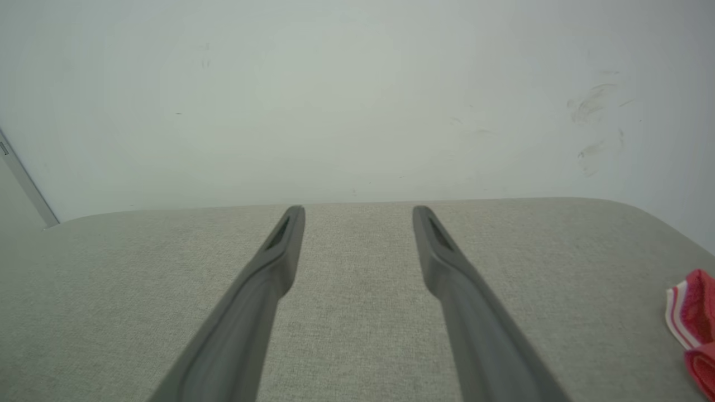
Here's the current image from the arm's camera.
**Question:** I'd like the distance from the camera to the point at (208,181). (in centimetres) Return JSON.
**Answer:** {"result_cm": 67.9}

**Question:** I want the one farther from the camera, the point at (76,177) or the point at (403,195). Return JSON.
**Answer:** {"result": "point at (76,177)"}

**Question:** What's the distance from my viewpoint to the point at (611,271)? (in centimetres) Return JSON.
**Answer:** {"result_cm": 26.5}

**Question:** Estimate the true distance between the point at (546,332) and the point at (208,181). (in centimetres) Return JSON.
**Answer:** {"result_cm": 71.4}

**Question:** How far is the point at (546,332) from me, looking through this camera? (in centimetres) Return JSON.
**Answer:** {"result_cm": 21.3}

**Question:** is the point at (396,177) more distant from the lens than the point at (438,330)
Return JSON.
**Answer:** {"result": true}

